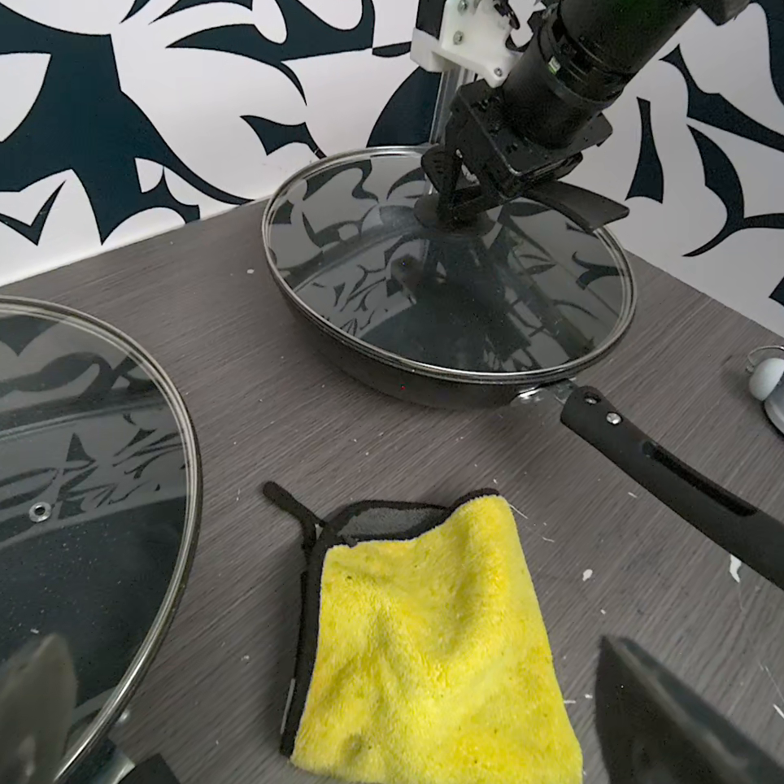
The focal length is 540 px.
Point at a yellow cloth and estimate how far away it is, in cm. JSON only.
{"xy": [433, 699], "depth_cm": 26.4}
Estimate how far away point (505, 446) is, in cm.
43.0
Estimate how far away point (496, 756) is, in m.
0.263
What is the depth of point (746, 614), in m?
0.352
